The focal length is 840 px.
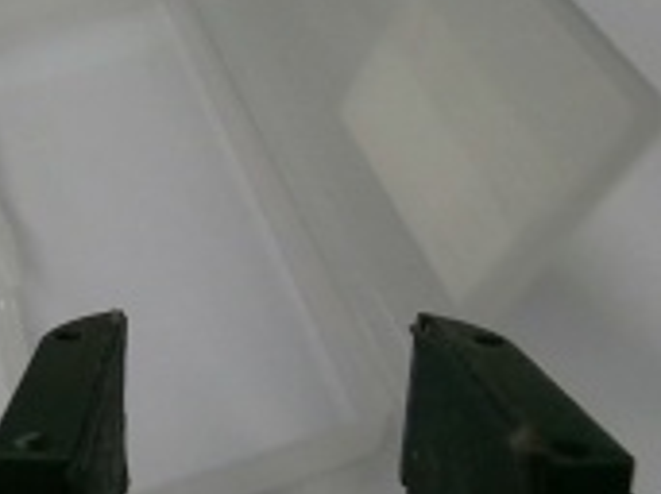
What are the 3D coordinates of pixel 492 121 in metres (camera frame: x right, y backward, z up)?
(0.026, -0.146, 0.020)

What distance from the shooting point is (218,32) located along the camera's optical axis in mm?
259

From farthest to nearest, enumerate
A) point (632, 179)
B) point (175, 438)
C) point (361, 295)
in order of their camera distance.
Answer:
point (632, 179), point (361, 295), point (175, 438)

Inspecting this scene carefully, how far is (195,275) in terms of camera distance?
0.205 m

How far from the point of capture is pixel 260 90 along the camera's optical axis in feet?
0.798

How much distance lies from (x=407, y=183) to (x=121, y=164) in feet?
0.304

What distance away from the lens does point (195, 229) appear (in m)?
0.213

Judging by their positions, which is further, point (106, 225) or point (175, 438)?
point (106, 225)

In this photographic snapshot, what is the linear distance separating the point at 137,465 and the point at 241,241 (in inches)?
2.51

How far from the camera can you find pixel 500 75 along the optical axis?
5.72 inches

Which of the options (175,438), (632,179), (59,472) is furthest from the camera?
(632,179)

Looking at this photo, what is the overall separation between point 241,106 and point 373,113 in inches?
2.78

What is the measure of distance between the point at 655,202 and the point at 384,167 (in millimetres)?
81

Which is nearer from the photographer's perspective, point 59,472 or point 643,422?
point 59,472

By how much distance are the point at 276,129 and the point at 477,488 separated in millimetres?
162

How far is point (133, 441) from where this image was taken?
0.178 m

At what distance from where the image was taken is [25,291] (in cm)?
20.1

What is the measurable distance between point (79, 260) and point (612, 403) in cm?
12.7

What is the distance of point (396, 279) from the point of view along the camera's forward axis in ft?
0.673

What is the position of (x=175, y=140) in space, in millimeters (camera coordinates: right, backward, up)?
(-43, -232, 29)

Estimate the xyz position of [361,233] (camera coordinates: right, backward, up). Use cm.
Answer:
(0.7, -21.3, 0.3)

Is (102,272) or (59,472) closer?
(59,472)

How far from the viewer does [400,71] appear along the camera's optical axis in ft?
0.560
